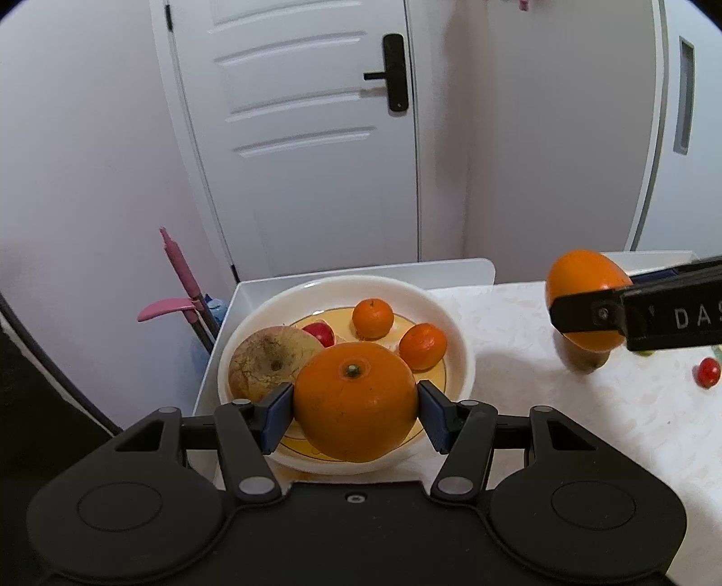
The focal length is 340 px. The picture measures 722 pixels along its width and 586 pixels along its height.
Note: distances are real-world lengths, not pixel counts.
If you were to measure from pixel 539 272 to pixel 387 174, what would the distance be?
2.091ft

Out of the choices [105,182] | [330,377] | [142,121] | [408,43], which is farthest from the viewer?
[408,43]

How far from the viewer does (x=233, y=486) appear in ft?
0.196

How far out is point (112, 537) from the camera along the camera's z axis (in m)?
0.036

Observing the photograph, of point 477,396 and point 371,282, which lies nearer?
point 477,396

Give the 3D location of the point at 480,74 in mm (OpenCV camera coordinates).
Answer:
(371, -720, 783)

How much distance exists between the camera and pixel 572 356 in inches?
10.51

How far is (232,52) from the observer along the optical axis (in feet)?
2.581

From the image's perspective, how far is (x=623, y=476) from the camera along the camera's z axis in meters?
0.051

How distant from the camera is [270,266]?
1.340 metres

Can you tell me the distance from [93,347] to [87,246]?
0.226 meters

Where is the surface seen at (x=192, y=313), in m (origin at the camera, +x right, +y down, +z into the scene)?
(-0.256, 0.002, 0.479)

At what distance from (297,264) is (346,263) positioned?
0.654 ft

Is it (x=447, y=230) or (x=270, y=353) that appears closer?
(x=270, y=353)

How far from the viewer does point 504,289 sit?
34.4 centimetres

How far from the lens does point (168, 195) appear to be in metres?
0.922

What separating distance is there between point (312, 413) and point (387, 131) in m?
1.099

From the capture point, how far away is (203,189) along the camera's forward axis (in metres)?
1.086

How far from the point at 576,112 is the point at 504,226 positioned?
1.549 ft

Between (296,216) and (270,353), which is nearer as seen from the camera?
(270,353)

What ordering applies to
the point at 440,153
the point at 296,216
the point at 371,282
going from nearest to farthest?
the point at 371,282
the point at 440,153
the point at 296,216

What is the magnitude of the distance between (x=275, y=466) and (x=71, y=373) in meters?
0.581

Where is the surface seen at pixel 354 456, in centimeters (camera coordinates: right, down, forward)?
(-0.1, 5.8, 12.6)
